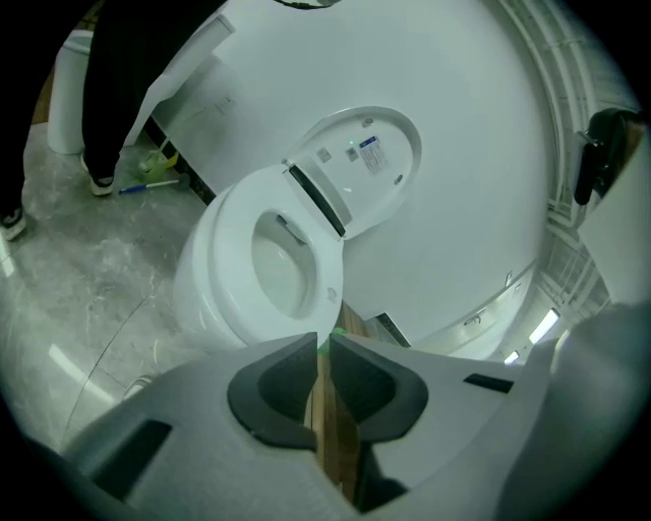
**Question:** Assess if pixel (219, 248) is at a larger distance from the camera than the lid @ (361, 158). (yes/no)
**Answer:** No

